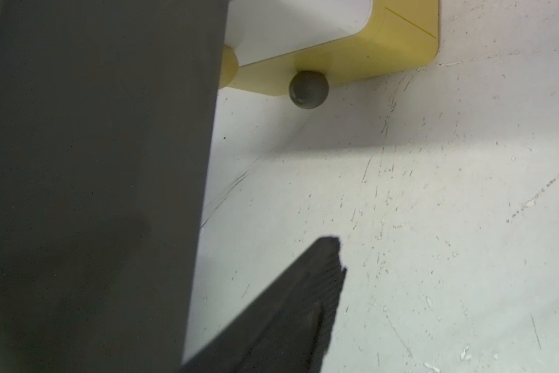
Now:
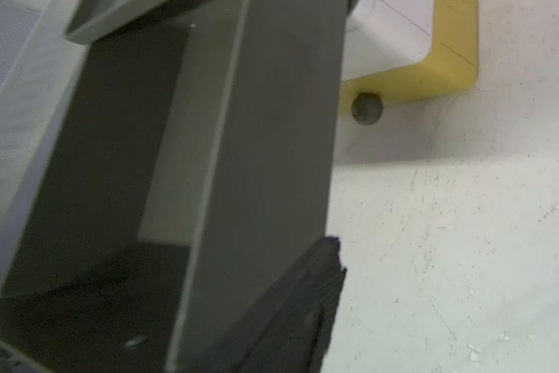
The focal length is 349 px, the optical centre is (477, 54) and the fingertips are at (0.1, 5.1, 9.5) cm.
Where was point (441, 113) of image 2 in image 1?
[397, 93]
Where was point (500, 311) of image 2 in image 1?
[462, 326]
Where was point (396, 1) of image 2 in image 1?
out of view
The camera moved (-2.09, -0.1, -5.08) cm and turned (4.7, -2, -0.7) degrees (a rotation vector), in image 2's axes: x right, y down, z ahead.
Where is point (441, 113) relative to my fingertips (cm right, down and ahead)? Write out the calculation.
Match in image 1: (397, 93)
Lens distortion: small
Corrected for the turn = (397, 93) rotated by (-4.7, 2, 0.7) degrees = (408, 121)
Disparity in x = 408 - 441 = -33 px
Pixels from centre = 408 - 477 = -69 px
Depth = (focal length · move right - pixels from centre · move ahead) / disparity = (349 · (-2.09) - (-69) · (-5.08)) / (-33) = (-729.41 - 350.52) / (-33) = -1079.93 / (-33) = 32.7 cm
Right of the camera ≈ -3.5 cm
Down from the camera ≈ 5.2 cm
From the fingertips = (right, down, depth) - fingertips = (-3.5, 5.2, 32.7) - (0.1, 5.1, 9.5) = (-3.6, 0.1, 23.2) cm
Is that point where the fingertips would close? no
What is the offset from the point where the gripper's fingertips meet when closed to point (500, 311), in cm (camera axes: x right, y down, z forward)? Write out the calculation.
Match in image 1: (462, 326)
Lens distortion: small
Corrected for the turn = (462, 326) rotated by (-4.7, 2, 0.7) degrees = (470, 375)
Disparity in y = 375 - 311 = 64 px
Pixels from centre = 375 - 54 = 321 px
Depth = (focal length · move down - pixels from centre · move ahead) / disparity = (349 · (-0.1) - 321 · (-5.08)) / 64 = (-34.9 - (-1630.68)) / 64 = 1595.78 / 64 = 24.9 cm
Right of the camera ≈ 1.6 cm
Down from the camera ≈ 17.1 cm
From the fingertips = (right, down, depth) - fingertips = (1.6, 17.1, 24.9) - (0.1, 5.1, 9.5) = (1.5, 12.0, 15.4) cm
Is that point where the fingertips would close? no
